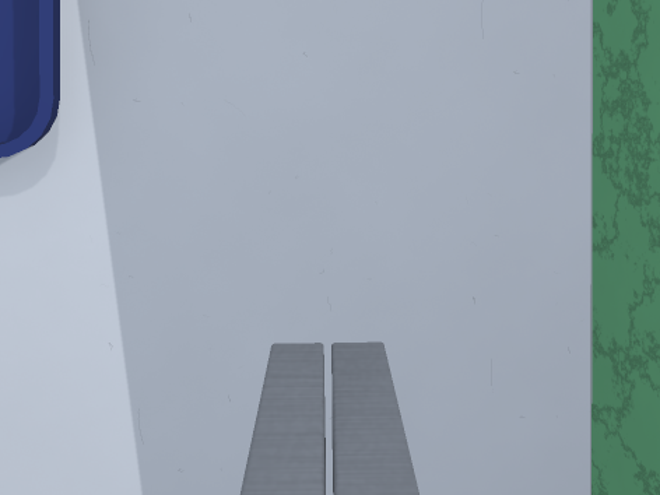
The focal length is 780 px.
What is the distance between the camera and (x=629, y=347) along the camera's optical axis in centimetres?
66.7

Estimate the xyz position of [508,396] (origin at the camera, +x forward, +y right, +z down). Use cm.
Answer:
(36.7, 8.3, 7.0)

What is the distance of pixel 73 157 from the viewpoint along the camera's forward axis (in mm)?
307

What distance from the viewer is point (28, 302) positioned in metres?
0.315

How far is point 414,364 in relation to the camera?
354mm

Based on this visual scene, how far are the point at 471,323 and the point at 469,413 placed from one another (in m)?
0.043

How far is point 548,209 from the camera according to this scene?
13.85 inches

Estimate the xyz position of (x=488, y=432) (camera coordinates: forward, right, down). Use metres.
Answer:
(0.369, 0.075, 0.087)

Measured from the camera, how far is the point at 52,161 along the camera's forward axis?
306mm

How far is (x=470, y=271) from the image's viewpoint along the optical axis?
35.0 cm

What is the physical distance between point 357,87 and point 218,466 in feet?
0.573

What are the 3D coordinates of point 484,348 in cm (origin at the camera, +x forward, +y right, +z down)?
(36.0, 7.1, 4.6)

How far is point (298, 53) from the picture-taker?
0.316 m

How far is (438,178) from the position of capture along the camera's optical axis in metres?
0.339
